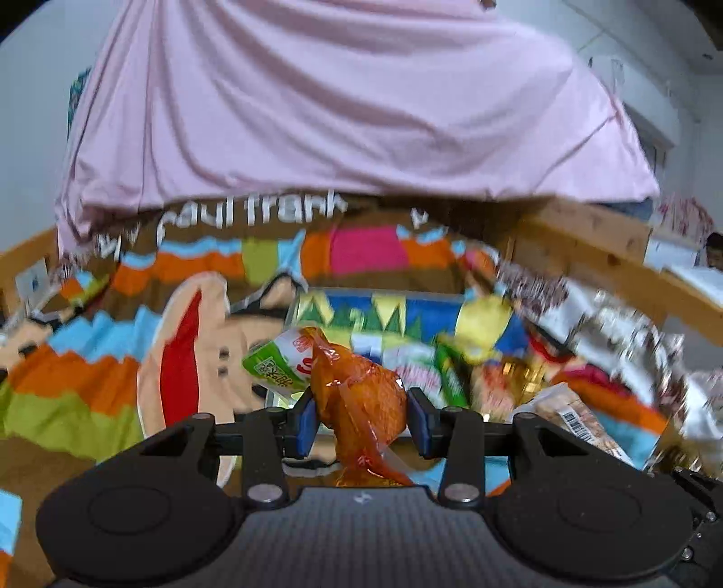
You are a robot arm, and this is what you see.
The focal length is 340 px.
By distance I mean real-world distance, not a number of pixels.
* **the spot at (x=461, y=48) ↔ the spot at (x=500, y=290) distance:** 0.560 meters
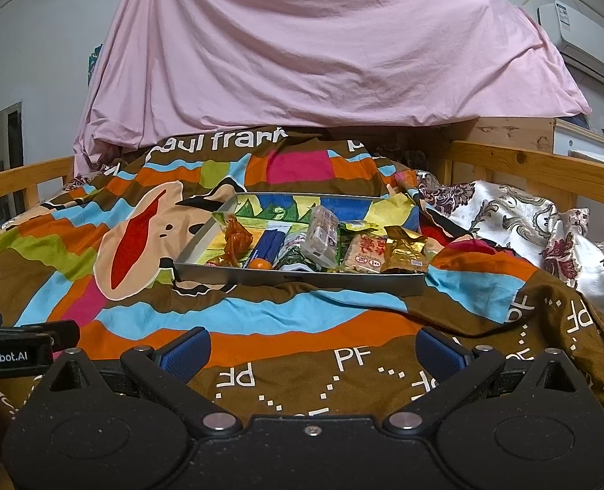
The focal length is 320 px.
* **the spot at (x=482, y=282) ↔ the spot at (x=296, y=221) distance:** 0.366 meters
